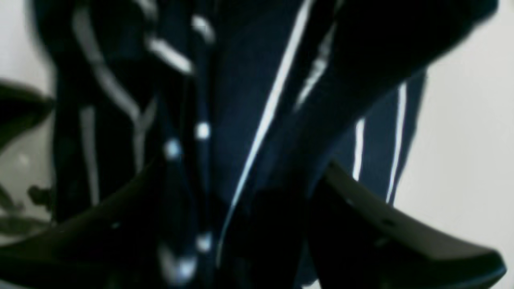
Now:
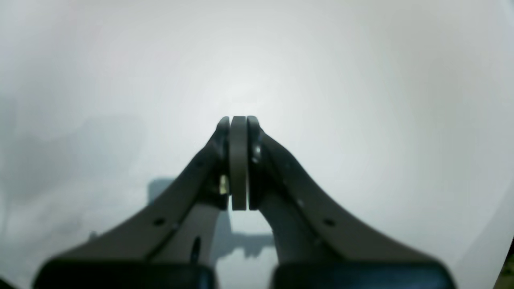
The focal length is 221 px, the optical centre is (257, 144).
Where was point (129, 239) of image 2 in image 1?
on the gripper
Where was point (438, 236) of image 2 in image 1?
out of view
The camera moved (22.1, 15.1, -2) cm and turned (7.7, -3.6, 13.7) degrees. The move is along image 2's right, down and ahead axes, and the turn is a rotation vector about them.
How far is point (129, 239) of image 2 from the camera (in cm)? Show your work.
Match in image 1: it moves with the camera, so can't triangulate
Depth ≈ 5.1 cm
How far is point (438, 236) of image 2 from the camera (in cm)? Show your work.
Match in image 1: out of view, so can't triangulate
Depth ≈ 27.5 cm
